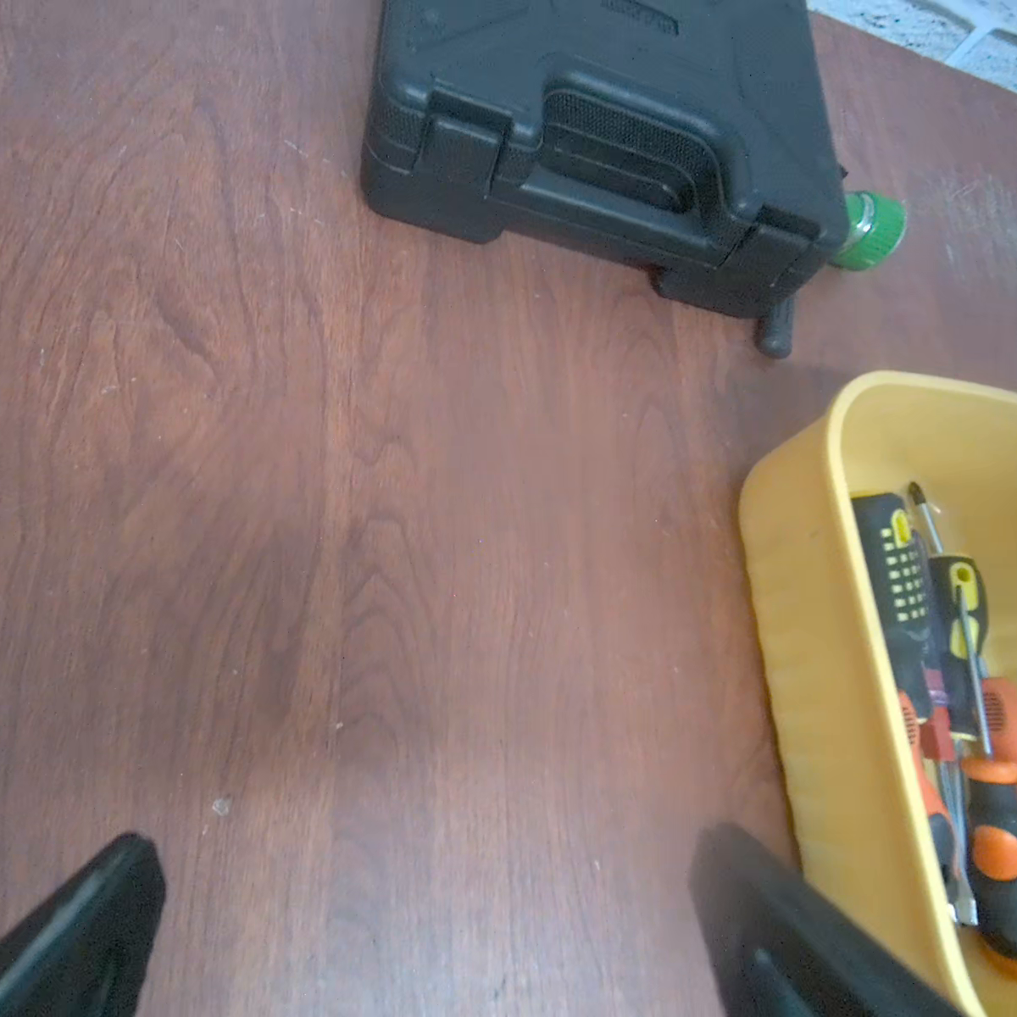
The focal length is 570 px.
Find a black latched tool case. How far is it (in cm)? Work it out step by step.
Pixel: (619, 129)
Edge pixels: (364, 158), (835, 158)
Size in pixels = 835 − 364 = 471 px
True size ≈ 22.6 cm
Distance = focal length × true size ÷ size in pixels = 570 × 22.6 ÷ 471 = 27.4 cm
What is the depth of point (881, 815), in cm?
19.4
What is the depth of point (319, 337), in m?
0.25
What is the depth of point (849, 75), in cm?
42.9
